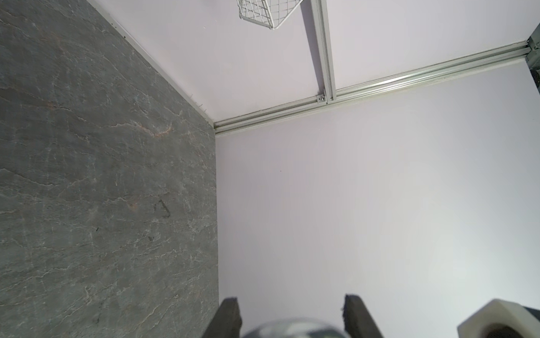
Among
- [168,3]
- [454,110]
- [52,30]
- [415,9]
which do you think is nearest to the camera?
[52,30]

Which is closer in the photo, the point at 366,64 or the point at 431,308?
the point at 431,308

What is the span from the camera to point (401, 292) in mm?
629

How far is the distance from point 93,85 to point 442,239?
80.7cm

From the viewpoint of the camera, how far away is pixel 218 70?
2.246 ft

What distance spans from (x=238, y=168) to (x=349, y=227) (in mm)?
377

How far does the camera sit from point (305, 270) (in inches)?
27.56

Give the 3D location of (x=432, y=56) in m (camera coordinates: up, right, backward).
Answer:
(0.294, 0.456, -0.695)

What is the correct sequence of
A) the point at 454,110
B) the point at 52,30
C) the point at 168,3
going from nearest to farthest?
1. the point at 52,30
2. the point at 168,3
3. the point at 454,110

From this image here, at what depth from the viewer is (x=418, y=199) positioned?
2.211 feet

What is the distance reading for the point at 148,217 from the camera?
0.494m

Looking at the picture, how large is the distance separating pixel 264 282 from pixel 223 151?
15.75 inches

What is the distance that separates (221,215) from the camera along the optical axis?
2.627 ft

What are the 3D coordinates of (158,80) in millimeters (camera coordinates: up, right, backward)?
(188, -252, -607)

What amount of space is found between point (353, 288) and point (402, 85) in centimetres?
56.4

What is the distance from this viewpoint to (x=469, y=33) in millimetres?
635

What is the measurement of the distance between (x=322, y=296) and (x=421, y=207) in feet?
1.127

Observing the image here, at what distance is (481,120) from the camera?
682mm

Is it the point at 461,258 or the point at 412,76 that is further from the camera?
the point at 412,76

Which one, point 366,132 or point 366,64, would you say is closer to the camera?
point 366,64

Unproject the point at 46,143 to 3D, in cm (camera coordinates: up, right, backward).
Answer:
(3.0, -28.4, -34.8)

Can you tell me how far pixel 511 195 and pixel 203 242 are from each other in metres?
0.787

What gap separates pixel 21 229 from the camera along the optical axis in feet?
1.006
